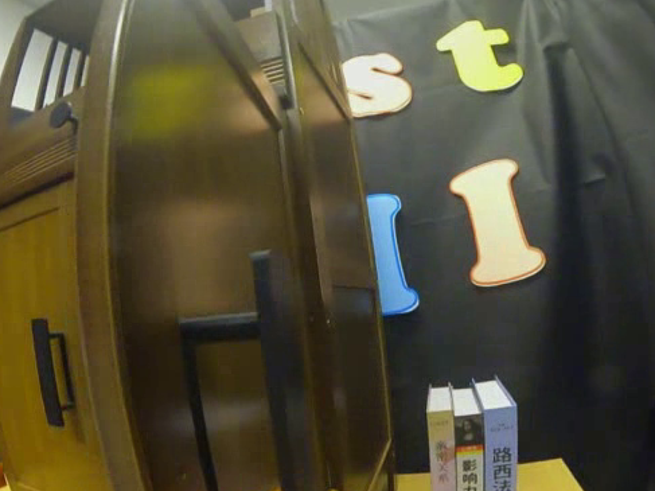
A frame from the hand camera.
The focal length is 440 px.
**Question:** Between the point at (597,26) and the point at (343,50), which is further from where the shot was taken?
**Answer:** point at (343,50)

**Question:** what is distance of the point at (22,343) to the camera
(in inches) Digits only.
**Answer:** 17.8

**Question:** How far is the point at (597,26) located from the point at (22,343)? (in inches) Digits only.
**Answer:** 49.0

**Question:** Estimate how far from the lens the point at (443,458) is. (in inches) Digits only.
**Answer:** 16.0

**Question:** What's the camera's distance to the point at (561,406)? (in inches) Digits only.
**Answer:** 28.0

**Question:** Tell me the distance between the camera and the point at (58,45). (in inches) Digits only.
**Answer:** 30.6

